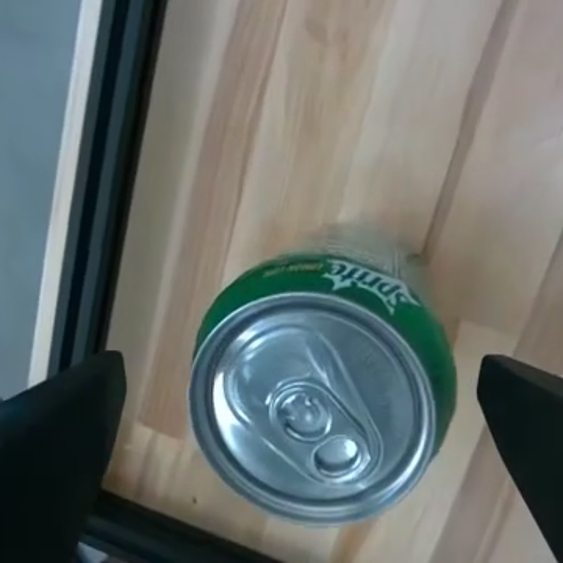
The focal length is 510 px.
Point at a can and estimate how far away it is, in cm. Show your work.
Pixel: (321, 393)
Opposite edges: (262, 264), (388, 505)
Size in the image = √((388 - 262)² + (505 - 264)²) = 272 px
Physical size ≈ 5.8 cm
Distance from the camera = focal length · physical size / size in the image = 510 · 5.8 / 272 = 10.9 cm
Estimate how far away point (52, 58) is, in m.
1.131
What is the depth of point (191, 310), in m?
0.245
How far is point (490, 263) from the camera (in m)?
0.207
